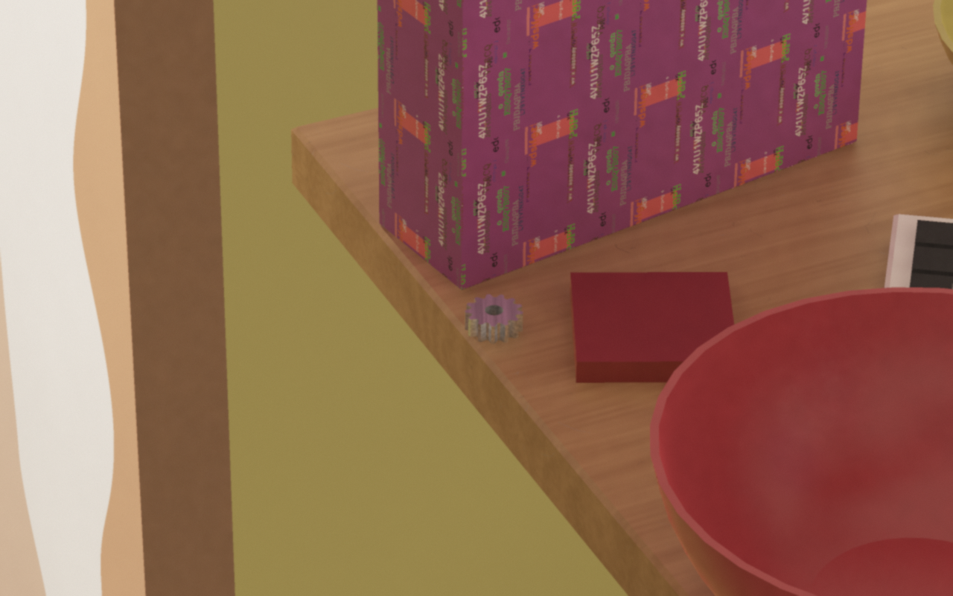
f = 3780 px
What is the depth value of the gear @ (493, 319)? Answer: 5 ft
Which has the larger depth value, the point at (434, 408) or the point at (621, 86)? Answer: the point at (434, 408)
Check whether the distance from the camera to the point at (493, 153) exceeds 8.4 ft. Answer: no
